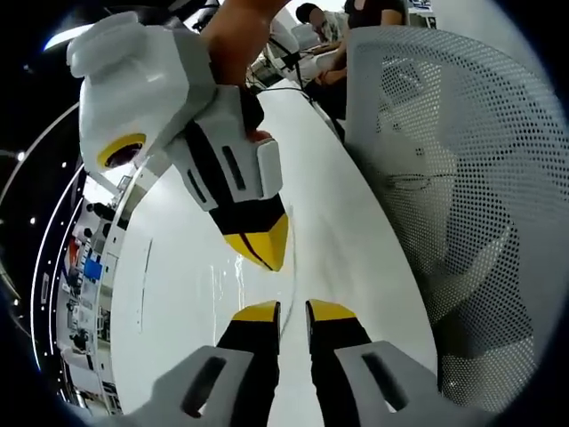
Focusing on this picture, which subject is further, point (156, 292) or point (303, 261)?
point (156, 292)

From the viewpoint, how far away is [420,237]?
167 millimetres

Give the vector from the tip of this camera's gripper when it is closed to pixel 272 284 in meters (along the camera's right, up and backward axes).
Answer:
(-0.017, -0.030, -0.083)

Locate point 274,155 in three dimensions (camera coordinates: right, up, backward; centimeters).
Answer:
(-0.9, 3.4, -10.4)

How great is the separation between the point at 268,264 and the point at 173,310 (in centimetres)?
27.6

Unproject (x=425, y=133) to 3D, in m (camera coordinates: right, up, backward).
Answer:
(0.130, 0.077, -0.133)

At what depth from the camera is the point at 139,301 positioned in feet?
1.211

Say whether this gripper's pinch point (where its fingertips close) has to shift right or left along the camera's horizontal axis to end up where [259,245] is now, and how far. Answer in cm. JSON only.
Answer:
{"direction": "left", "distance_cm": 1.9}

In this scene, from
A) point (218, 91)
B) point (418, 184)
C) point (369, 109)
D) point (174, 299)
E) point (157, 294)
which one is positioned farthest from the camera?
point (157, 294)

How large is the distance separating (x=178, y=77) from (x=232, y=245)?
0.126 meters

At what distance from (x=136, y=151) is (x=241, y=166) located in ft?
0.193

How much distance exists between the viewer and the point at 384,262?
0.159 meters

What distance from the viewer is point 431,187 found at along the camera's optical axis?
14.5 cm

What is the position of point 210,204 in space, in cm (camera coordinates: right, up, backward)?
(-5.9, 0.8, -13.2)

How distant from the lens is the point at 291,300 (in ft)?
0.615

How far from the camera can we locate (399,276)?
14.5 centimetres

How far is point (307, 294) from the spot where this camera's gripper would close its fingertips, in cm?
6.9

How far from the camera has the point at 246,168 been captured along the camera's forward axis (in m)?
0.099

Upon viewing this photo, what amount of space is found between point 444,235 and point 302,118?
33.4cm

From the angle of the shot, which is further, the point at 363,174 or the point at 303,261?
the point at 363,174

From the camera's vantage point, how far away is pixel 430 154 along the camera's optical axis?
0.447 ft

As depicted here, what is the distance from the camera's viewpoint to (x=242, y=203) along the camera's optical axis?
0.122m

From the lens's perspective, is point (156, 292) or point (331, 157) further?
point (156, 292)

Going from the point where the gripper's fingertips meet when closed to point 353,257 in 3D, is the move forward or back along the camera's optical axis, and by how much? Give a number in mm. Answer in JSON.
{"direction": "forward", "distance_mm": 53}

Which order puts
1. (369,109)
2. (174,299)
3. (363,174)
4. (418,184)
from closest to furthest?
(418,184)
(369,109)
(363,174)
(174,299)

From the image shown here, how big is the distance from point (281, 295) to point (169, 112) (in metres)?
0.195

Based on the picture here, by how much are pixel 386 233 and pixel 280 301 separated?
13.3 cm
